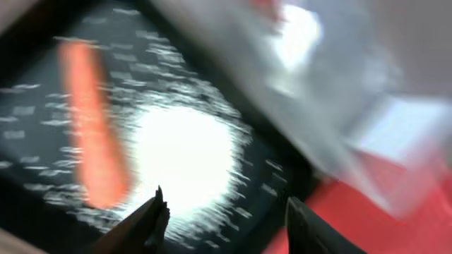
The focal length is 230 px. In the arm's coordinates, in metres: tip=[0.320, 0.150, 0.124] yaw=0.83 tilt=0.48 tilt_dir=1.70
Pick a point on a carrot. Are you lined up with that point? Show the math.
Carrot: at (102, 173)
Where the gripper would land: (182, 151)
Gap right in the image ~ -0.062 m
Gap up in the image ~ -0.006 m
Image right, in the arm's axes = (cos(yaw), sin(yaw)) = (cos(0.83), sin(0.83)) = (0.675, 0.738)
Image up, in the arm's axes = (-sin(yaw), cos(yaw)) = (-0.738, 0.675)
Move = gap right * image right + gap up * image up = -0.062 * (0.675, 0.738) + (-0.006) * (-0.738, 0.675) = (-0.037, -0.050) m
New position = tip + move = (0.320, 0.150) + (-0.037, -0.050) = (0.283, 0.100) m
Length of the move = sqrt((-0.037)**2 + (-0.050)**2) = 0.062 m
Lined up (within 0.02 m)? 0.062 >= 0.02, so no
